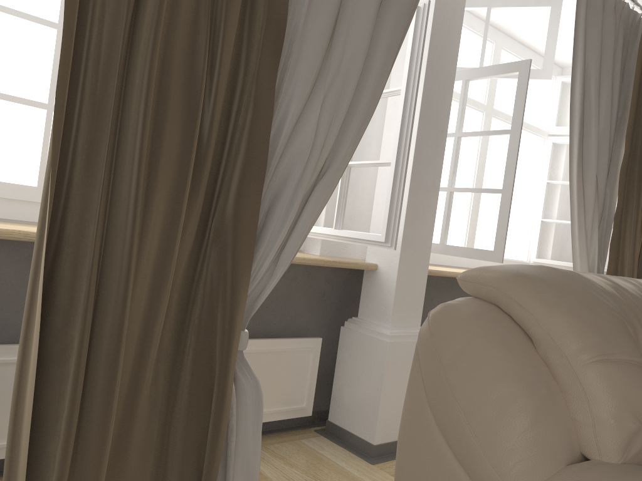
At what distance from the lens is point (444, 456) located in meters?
1.20

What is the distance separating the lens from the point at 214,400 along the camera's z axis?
1.35 metres

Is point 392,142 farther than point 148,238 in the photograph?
Yes

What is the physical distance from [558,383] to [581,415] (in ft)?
0.25

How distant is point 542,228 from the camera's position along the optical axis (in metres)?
3.97

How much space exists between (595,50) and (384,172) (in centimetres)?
111

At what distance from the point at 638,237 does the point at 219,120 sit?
7.30 feet

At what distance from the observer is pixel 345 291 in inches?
106

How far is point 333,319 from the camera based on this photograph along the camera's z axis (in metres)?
2.65

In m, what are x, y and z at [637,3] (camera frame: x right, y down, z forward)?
(1.56, -1.16, 2.73)

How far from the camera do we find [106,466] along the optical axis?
1.16m

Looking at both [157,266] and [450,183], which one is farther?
[450,183]

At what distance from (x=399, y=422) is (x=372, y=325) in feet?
1.41

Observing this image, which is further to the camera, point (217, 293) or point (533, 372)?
point (217, 293)

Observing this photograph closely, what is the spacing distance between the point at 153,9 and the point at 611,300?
3.97ft

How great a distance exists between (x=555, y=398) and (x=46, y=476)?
1.05 m

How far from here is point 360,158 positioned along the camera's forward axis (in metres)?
2.66

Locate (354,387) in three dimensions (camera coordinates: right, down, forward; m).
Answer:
(0.15, 0.64, 2.43)

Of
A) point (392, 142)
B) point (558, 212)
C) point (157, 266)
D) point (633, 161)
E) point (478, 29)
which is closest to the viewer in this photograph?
point (157, 266)

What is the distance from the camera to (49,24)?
185 cm

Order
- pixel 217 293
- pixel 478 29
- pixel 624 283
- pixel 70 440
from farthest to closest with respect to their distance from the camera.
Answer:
pixel 478 29 → pixel 624 283 → pixel 217 293 → pixel 70 440

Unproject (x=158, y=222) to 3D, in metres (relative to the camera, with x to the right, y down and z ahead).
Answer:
(-0.36, -0.04, 1.23)

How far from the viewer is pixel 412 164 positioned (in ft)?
7.74
